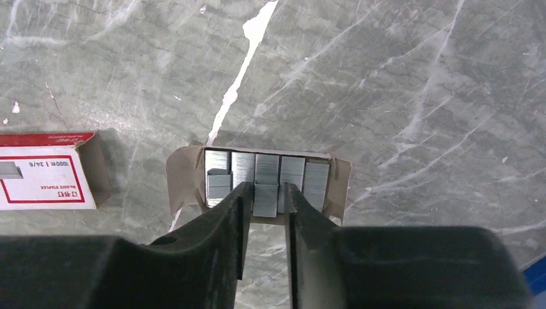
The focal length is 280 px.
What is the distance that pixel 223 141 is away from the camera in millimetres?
152

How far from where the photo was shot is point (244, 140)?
0.151m

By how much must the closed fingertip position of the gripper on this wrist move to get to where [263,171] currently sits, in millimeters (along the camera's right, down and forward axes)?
(-2, -9, 0)

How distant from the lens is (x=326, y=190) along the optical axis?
154mm

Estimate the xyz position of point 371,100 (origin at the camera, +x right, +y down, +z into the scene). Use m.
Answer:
(0.048, -0.027, 0.143)

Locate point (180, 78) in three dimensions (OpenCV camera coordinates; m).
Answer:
(-0.049, -0.038, 0.141)

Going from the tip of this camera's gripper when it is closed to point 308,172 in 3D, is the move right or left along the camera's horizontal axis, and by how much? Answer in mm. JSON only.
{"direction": "right", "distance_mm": 22}

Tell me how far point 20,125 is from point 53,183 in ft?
0.127

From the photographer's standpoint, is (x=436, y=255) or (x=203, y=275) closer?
(x=436, y=255)

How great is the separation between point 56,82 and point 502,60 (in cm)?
22.5

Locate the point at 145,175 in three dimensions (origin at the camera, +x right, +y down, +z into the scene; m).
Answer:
(-0.076, 0.013, 0.160)

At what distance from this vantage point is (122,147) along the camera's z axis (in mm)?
154

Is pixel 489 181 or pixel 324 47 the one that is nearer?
pixel 324 47

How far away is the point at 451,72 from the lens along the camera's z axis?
137 millimetres

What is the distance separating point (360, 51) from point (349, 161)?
0.057 meters

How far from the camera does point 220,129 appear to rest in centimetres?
15.0

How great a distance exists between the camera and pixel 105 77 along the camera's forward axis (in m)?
0.142

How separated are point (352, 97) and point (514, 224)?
127mm

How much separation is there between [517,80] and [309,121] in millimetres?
105

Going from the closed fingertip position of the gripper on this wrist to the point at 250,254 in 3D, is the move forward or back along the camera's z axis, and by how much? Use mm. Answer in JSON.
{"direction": "forward", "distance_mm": 27}

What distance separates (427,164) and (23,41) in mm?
218

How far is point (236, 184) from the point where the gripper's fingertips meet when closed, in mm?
17

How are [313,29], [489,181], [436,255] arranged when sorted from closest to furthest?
[436,255]
[313,29]
[489,181]

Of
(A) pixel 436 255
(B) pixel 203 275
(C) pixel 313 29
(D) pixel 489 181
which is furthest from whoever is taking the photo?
(D) pixel 489 181

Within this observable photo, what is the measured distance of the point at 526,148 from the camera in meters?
0.149

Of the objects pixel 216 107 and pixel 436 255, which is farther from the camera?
pixel 216 107

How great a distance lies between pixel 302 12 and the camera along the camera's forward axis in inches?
5.12
